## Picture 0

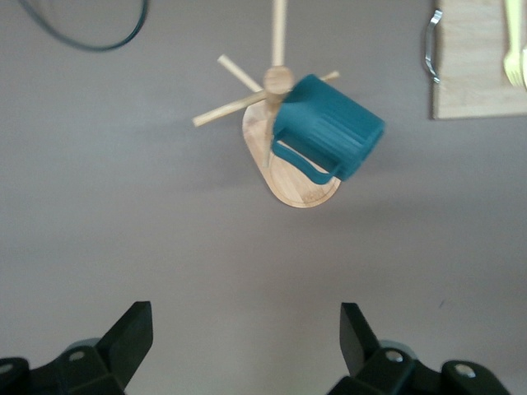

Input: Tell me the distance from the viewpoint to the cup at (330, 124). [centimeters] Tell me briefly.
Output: 31.6cm, roughly.
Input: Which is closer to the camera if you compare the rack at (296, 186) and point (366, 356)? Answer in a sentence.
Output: Point (366, 356) is nearer.
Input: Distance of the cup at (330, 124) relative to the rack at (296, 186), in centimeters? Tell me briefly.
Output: 26.1cm
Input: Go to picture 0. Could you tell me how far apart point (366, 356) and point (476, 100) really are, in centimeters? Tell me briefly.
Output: Roughly 58.8cm in a straight line.
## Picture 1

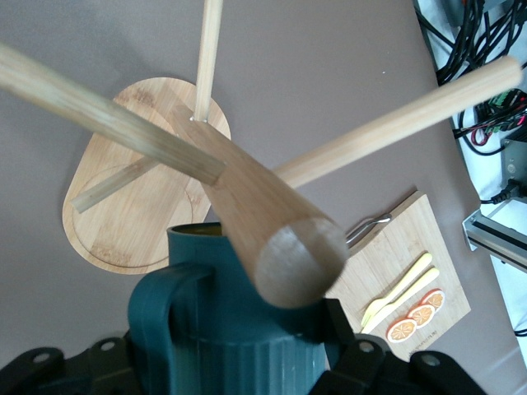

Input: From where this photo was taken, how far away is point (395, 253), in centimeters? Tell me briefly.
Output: Close to 48.8cm.
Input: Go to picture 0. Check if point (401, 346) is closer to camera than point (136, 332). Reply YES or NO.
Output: NO.
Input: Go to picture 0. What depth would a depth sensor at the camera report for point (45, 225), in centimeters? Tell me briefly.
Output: About 58.3cm from the camera.
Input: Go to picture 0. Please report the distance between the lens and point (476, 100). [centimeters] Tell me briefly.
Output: Somewhere near 54.6cm.
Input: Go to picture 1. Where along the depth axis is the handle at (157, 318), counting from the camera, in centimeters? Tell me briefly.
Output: Approximately 10.6cm.
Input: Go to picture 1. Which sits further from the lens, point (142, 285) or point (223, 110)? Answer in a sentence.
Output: That would be point (223, 110).
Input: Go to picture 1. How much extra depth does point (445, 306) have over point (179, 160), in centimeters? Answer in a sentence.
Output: Point (445, 306) sits 49.1cm further back.
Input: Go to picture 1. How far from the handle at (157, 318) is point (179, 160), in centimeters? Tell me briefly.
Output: About 5.3cm, straight-line.
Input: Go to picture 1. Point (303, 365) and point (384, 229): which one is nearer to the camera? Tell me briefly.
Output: Point (303, 365).
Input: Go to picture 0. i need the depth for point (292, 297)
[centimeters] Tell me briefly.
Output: Roughly 61.9cm from the viewpoint.
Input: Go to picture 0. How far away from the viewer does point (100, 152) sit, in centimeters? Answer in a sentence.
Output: Point (100, 152) sits about 56.4cm away.
